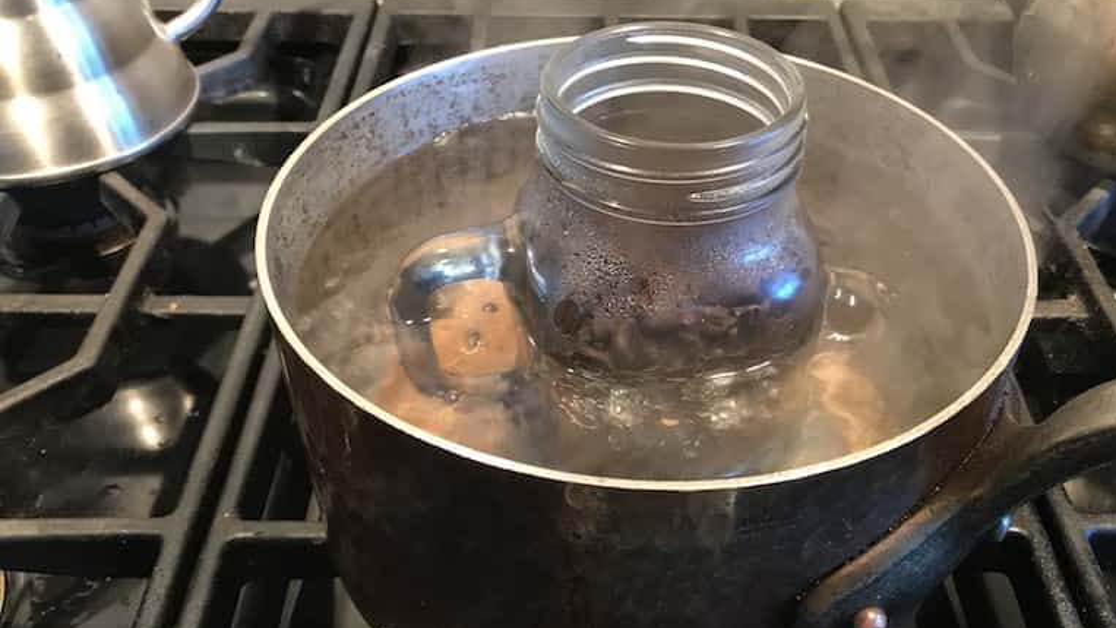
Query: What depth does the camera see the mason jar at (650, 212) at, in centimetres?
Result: 45.1
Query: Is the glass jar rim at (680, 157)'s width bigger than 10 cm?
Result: Nope
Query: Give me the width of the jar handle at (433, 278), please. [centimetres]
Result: 3.2
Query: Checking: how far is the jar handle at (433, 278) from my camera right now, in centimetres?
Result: 47.9
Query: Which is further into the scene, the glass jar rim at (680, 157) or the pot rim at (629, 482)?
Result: glass jar rim
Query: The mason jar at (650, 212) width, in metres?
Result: 0.104
